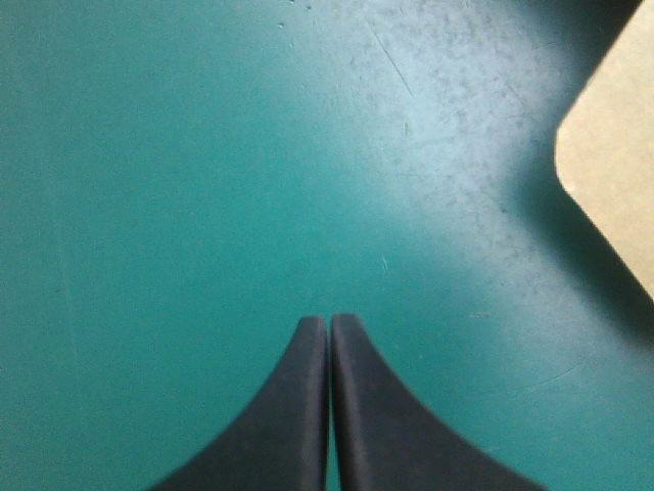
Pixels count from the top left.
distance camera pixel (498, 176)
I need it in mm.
242 mm
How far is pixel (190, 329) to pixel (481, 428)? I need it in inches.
6.2 in
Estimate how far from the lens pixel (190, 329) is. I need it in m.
0.278 m
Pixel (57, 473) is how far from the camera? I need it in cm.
29.7 cm
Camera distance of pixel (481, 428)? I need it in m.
0.242 m
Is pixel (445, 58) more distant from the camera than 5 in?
yep
